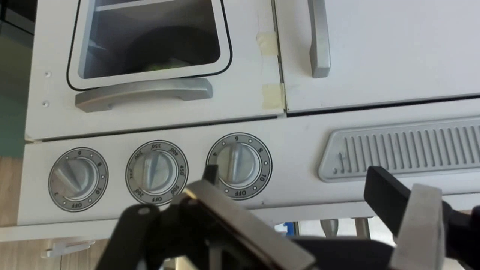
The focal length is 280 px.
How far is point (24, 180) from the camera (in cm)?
25.1
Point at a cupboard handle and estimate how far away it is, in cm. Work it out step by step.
Location: (97, 99)
Opposite edges: (75, 101), (211, 85)
Apparent size = √((211 − 75)² + (101 − 85)²) = 137 px
Actual size ≈ 12.0 cm
Distance from the camera = focal length × actual size / apparent size = 280 × 12.0 / 137 = 24.5 cm
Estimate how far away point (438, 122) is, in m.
0.222
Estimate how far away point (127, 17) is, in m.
0.307
